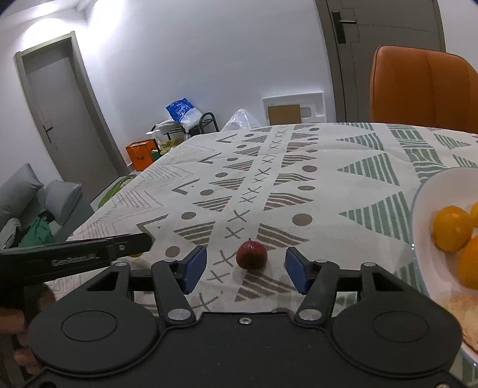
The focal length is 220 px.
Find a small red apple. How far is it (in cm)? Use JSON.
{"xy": [251, 255], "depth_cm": 17.1}
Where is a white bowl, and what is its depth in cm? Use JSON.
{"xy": [424, 238], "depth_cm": 11.8}
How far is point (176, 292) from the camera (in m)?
0.067
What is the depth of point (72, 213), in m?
1.174
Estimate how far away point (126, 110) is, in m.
2.140
